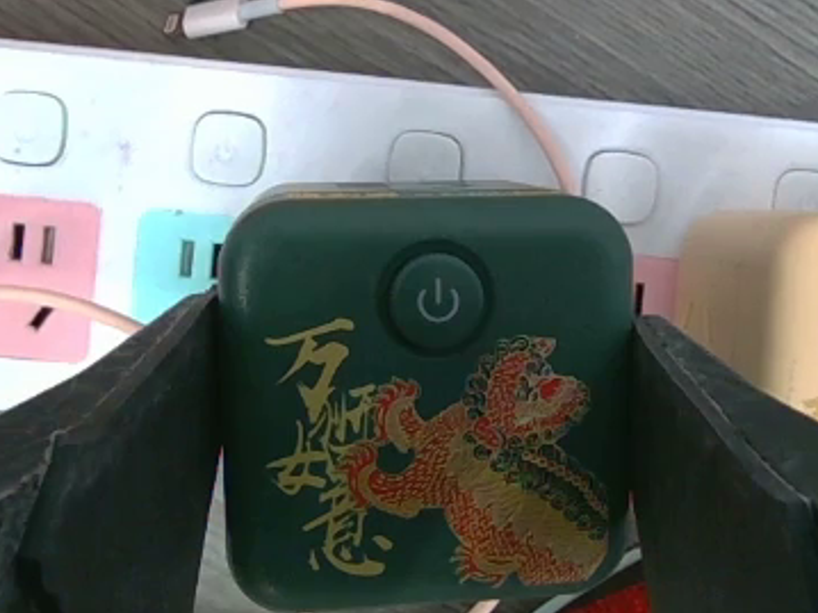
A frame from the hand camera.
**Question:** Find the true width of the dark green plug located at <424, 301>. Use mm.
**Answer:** about 54 mm

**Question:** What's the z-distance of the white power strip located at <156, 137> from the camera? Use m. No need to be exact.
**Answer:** about 0.21 m

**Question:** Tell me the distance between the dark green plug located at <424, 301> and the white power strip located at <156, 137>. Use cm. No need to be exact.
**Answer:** about 10 cm

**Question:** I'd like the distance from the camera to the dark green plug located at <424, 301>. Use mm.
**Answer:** about 129 mm

